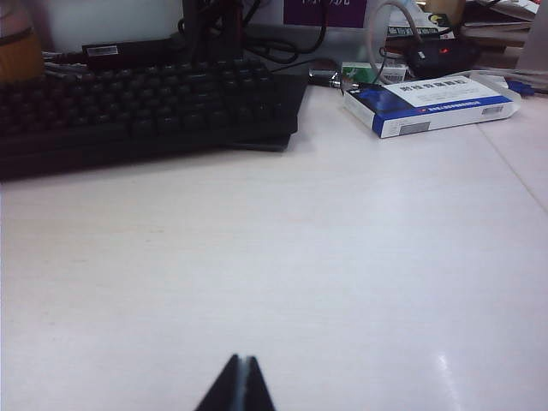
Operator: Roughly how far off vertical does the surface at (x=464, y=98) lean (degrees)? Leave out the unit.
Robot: 89
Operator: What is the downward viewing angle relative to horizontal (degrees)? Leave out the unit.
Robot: 38
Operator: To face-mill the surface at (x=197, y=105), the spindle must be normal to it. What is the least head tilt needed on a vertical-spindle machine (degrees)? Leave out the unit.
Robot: 7
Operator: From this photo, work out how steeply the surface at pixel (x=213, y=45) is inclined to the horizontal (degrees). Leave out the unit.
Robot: 81
